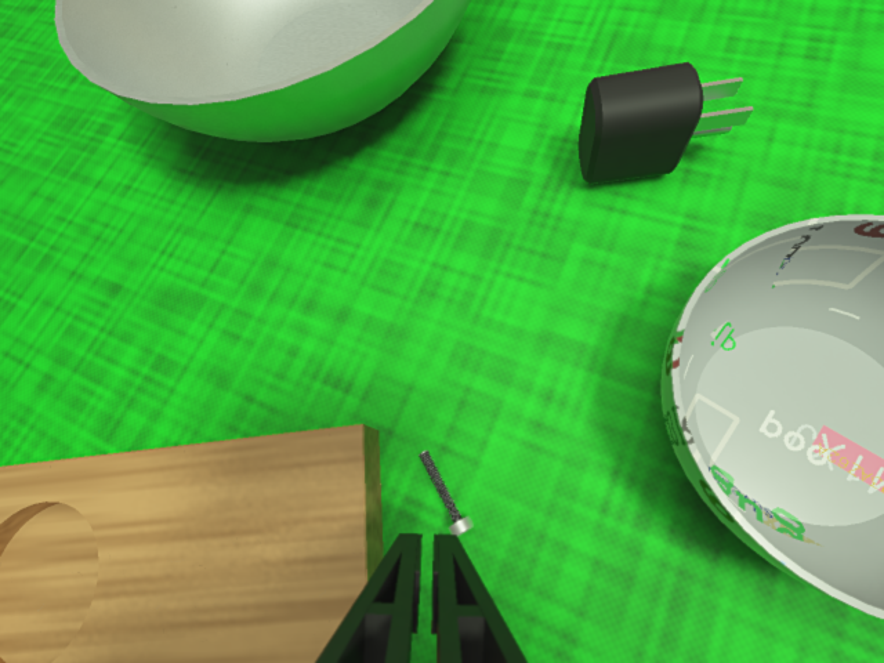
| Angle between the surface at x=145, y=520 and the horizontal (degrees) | 0 |
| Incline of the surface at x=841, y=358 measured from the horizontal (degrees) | 0 |
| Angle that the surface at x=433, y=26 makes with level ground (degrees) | 72 |
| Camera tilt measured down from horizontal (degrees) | 68 |
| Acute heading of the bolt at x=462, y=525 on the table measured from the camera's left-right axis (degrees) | 61 |
